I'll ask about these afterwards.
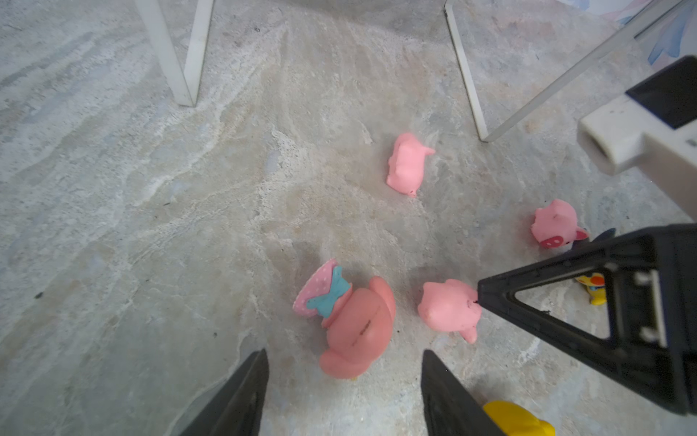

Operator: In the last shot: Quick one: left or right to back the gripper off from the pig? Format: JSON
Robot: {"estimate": "left"}
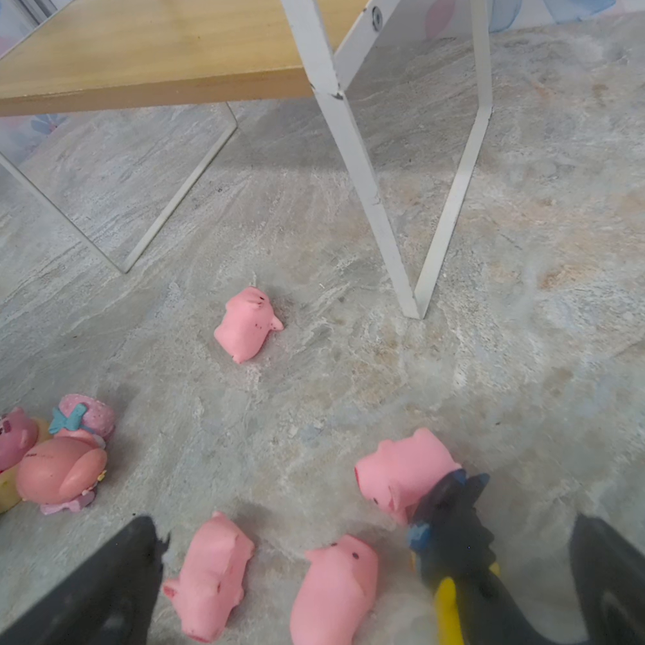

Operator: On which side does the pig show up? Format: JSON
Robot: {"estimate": "left"}
